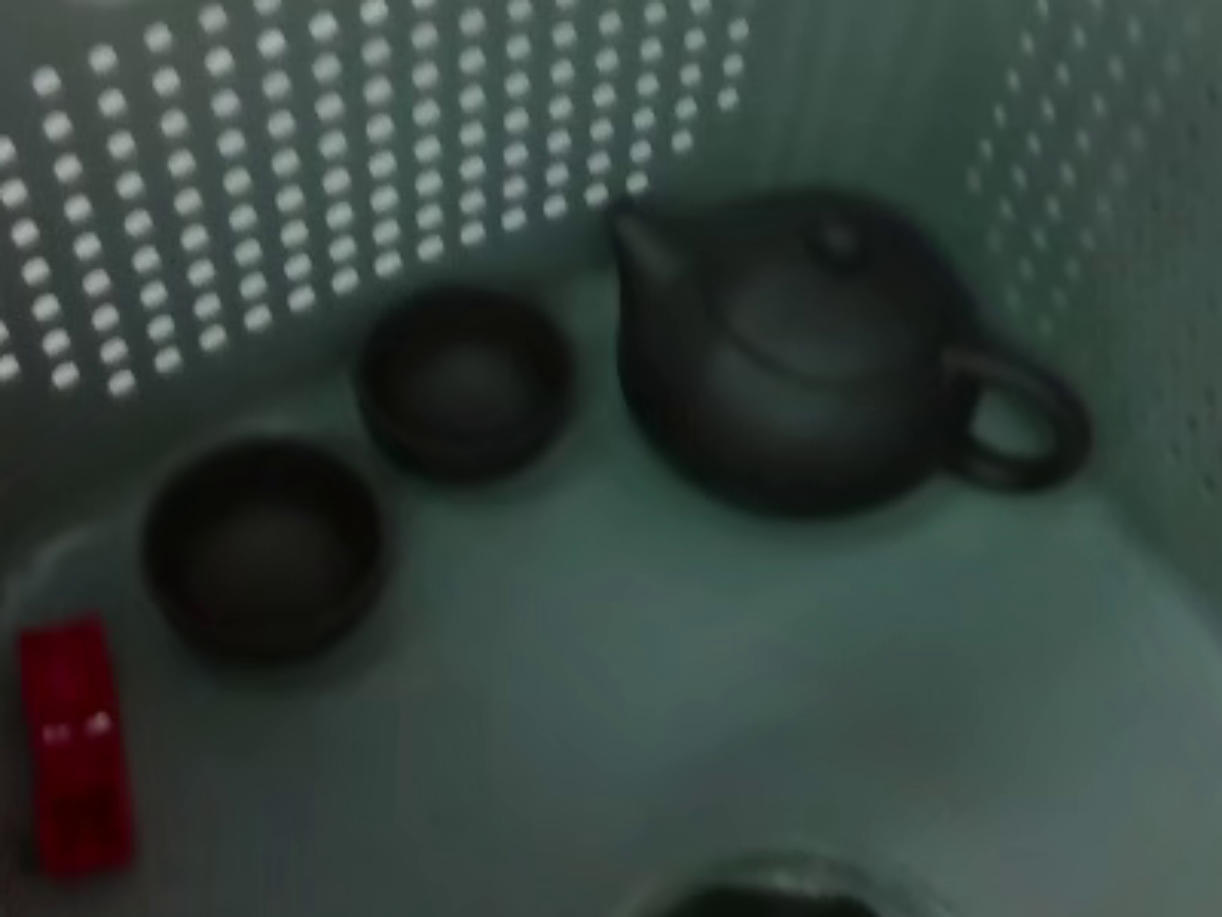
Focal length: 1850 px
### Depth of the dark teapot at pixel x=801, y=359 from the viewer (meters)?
0.385

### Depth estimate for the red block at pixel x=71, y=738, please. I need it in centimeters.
35.3

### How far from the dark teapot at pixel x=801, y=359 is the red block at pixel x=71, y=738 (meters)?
0.160

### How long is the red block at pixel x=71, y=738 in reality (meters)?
0.051

